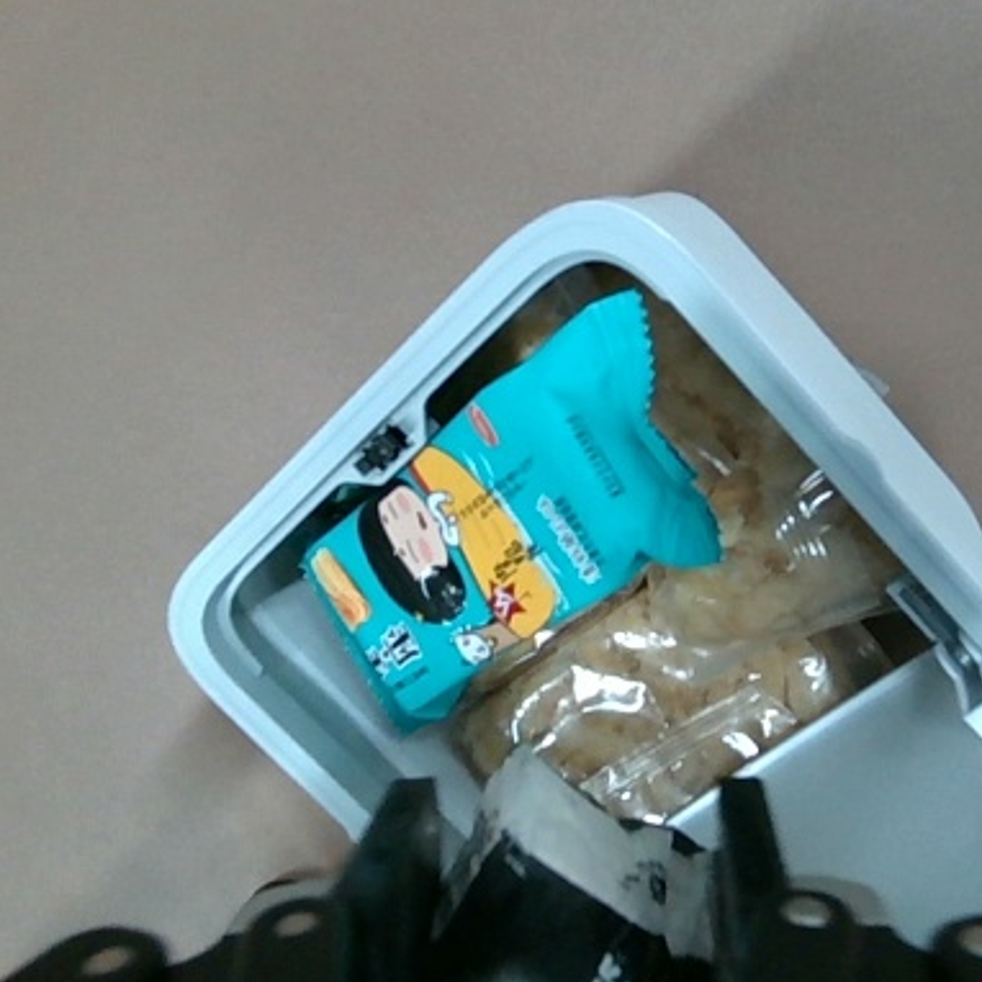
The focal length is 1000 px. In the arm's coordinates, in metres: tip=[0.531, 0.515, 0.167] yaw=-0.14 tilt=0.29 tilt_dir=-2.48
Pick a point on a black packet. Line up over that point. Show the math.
Black packet: pixel (584, 962)
Spot straight below the gripper: (576, 826)
Gap right in the picture ≈ 0.011 m
Gap up in the picture ≈ 0.008 m, ignoring height (the point only appears below the landing spot because of the viewpoint)
Picture right, in the arm's axes = (cos(yaw), sin(yaw)) = (cos(-0.14), sin(-0.14)) = (0.990, -0.140)
Picture up, in the arm's axes = (-sin(yaw), cos(yaw)) = (0.140, 0.990)
Move = gap right * picture right + gap up * picture up = 0.011 * (0.990, -0.140) + 0.008 * (0.140, 0.990) = (0.012, 0.006) m
Target = tip + move = (0.531, 0.515) + (0.012, 0.006) = (0.543, 0.521) m
Length of the move = sqrt(0.012^2 + 0.006^2) = 0.013 m
Lined up before moving (within 0.02 m)? 0.013 < 0.02, so yes
